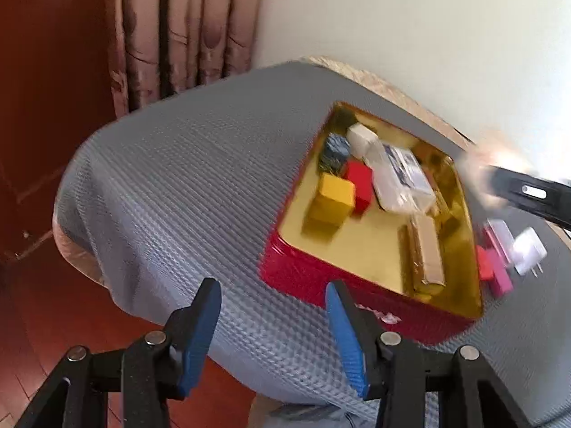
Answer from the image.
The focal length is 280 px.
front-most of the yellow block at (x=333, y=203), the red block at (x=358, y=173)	The yellow block.
